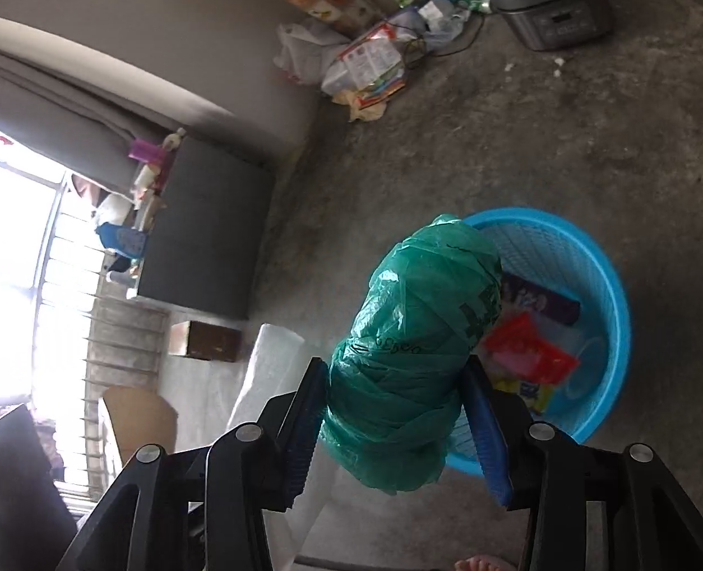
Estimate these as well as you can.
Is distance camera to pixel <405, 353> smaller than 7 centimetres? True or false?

False.

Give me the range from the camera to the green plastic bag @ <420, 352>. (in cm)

10.0 centimetres.

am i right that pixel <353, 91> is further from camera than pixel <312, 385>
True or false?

True.

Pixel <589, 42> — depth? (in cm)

43.5 centimetres.

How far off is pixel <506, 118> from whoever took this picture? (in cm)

56.0 centimetres.

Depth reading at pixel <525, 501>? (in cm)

5.8 centimetres.

